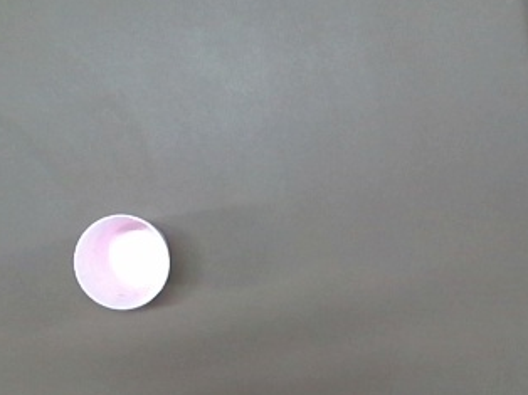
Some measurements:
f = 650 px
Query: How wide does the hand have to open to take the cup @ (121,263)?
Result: Something like 8 centimetres.
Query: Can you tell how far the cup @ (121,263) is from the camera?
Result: The camera is 60 centimetres from the cup @ (121,263).
